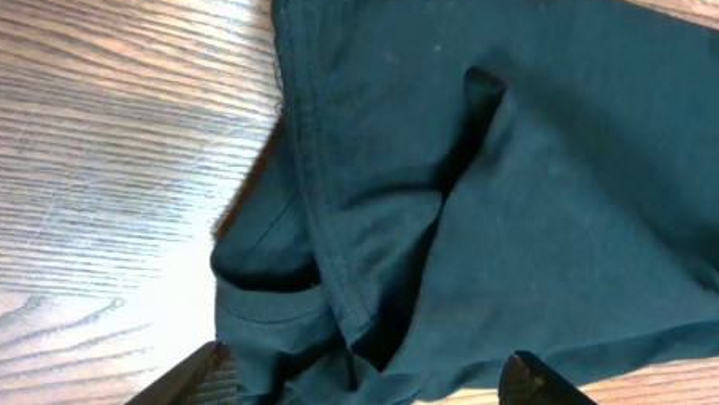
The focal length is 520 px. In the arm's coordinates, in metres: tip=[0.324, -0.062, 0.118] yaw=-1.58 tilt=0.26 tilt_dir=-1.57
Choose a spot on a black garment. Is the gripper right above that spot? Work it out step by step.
Black garment: at (565, 180)
Where the gripper would land: (290, 140)
Error right in the image ~ 0.121 m
Error up in the image ~ -0.026 m
Image right, in the arm's axes = (cos(yaw), sin(yaw)) = (cos(-1.58), sin(-1.58)) = (-0.009, -1.000)
Image up, in the arm's axes = (-sin(yaw), cos(yaw)) = (1.000, -0.009)
Move = error right * image right + error up * image up = 0.121 * (-0.009, -1.000) + (-0.026) * (1.000, -0.009) = (-0.027, -0.121) m
New position = tip + move = (0.324, -0.062) + (-0.027, -0.121) = (0.297, -0.183) m
Length of the move = sqrt((-0.027)**2 + (-0.121)**2) = 0.124 m
Lined up (within 0.02 m)? 0.124 >= 0.02, so no
